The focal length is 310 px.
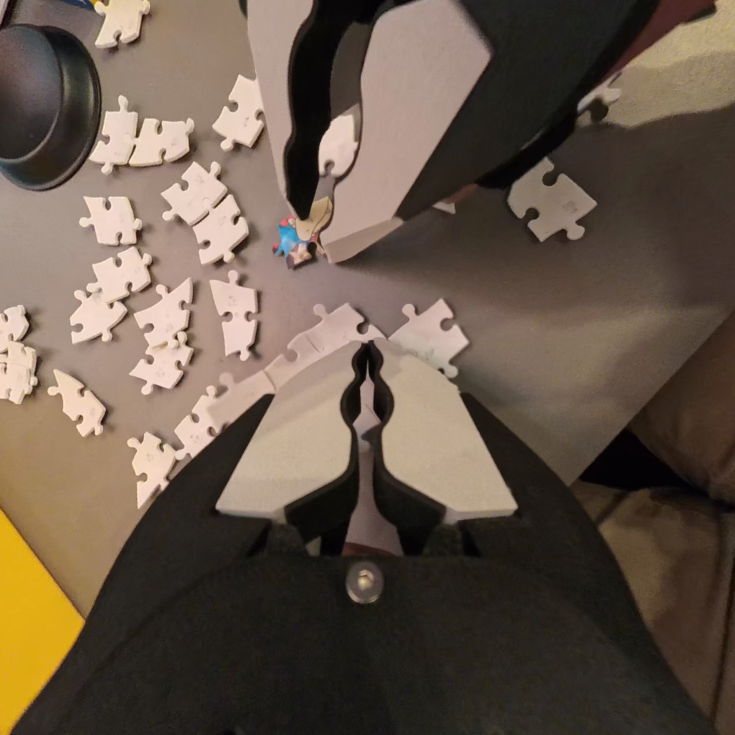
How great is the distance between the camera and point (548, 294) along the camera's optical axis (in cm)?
13.0

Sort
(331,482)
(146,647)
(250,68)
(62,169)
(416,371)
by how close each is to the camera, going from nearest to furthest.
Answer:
1. (146,647)
2. (331,482)
3. (416,371)
4. (250,68)
5. (62,169)

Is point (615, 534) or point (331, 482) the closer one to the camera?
point (331, 482)

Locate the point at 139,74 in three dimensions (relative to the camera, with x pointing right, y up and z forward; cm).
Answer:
(-12.4, 16.0, 16.8)

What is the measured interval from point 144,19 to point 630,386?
30.2 centimetres

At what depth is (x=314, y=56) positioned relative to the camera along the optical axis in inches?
3.33

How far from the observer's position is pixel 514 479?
0.227 ft

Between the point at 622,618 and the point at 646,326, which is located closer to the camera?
the point at 622,618

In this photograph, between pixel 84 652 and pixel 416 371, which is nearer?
pixel 84 652

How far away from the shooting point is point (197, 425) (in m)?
0.168

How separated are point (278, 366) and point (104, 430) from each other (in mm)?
121

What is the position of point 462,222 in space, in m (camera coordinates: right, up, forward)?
(0.042, 0.064, 0.136)

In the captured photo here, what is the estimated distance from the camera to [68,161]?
0.177 meters

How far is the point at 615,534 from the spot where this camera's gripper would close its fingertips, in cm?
21.1

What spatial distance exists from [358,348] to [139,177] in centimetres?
16.7

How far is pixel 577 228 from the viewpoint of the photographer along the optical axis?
0.123 metres

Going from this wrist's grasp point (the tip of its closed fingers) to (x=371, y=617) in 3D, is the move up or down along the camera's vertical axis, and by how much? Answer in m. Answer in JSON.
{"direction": "down", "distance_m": 0.047}

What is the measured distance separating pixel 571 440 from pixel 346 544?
0.116m

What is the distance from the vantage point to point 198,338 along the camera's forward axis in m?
0.168

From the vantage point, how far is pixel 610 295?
124mm

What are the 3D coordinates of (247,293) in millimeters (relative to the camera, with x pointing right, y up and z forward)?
(-61, 38, 157)

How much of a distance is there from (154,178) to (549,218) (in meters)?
0.201

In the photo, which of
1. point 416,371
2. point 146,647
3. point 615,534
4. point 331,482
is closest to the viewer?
point 146,647

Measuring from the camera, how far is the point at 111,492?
0.186 meters

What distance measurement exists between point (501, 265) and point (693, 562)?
0.213 meters

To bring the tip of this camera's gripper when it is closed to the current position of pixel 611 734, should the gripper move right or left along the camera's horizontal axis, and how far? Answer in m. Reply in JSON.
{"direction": "right", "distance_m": 0.028}

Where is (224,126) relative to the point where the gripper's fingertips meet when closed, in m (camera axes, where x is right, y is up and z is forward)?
(-0.072, 0.111, 0.013)
